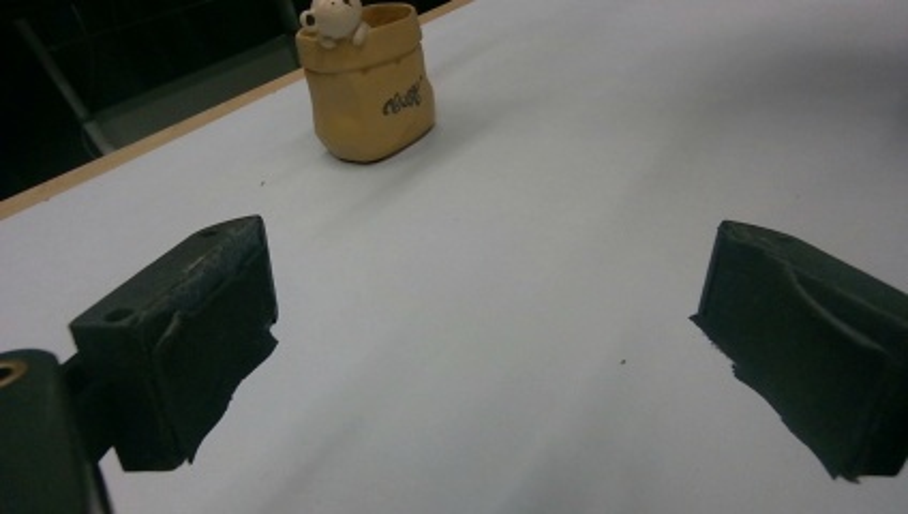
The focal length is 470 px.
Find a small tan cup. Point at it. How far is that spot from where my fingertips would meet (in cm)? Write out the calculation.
Where the fingertips would meet: pixel (495, 265), depth ~ 11.2 cm
Small tan cup: pixel (369, 88), depth ~ 27.6 cm
Ahead = object depth - fingertip depth = 27.6 - 11.2 = 16.4 cm
Right of the fingertips ~ -6.0 cm
Down from the fingertips ~ -10.2 cm
Distance = sqrt(ahead**2 + right**2 + down**2) = sqrt(16.4**2 + (-6.0)**2 + (-10.2)**2) = 20.2 cm
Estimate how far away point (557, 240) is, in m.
0.223
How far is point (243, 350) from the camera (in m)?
0.083
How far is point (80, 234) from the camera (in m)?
0.294
